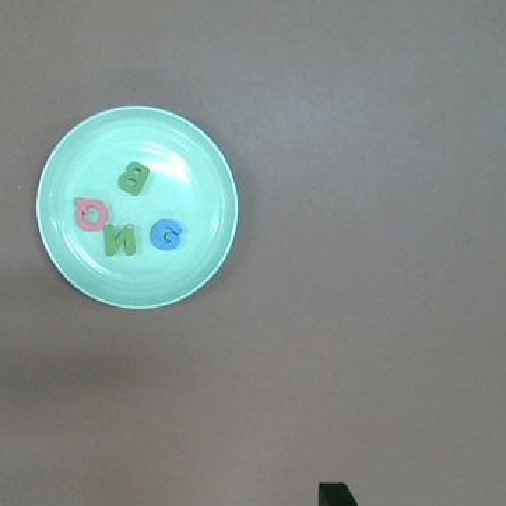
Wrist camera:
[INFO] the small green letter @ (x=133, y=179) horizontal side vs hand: left
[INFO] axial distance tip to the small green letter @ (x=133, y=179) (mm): 401
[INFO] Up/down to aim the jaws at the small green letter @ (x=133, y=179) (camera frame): up
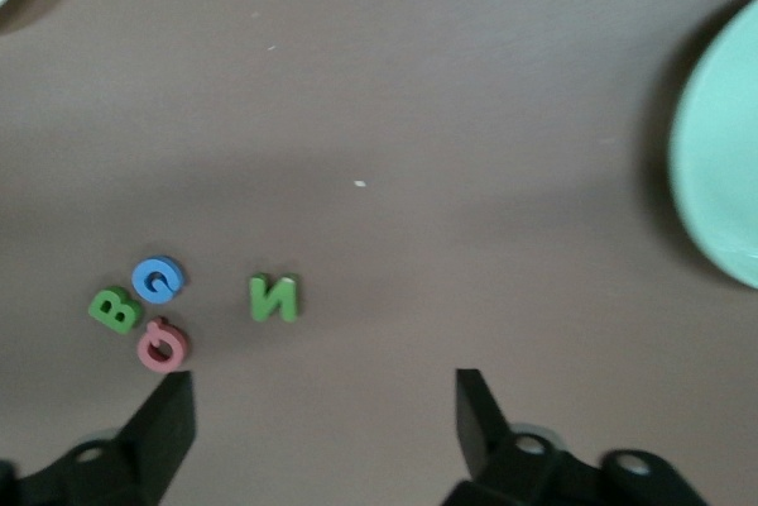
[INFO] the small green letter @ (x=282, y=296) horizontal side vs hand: left
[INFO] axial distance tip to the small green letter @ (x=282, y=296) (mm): 166
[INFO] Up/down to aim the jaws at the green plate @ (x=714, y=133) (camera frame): up
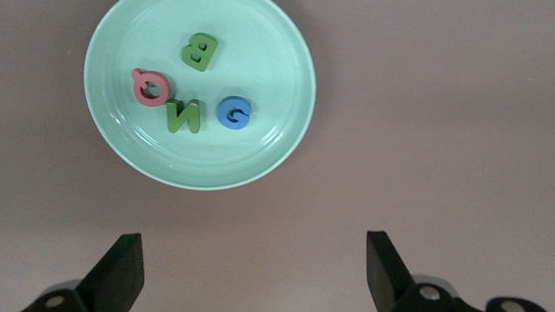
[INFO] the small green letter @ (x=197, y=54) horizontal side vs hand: left
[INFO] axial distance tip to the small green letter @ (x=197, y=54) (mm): 185
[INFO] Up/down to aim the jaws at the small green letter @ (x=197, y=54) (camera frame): up
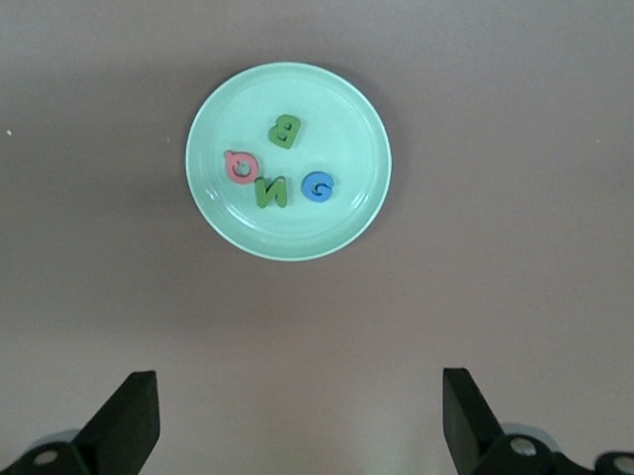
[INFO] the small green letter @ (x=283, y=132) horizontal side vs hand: left
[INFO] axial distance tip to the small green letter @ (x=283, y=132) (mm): 321
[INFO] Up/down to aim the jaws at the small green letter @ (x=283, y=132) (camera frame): up
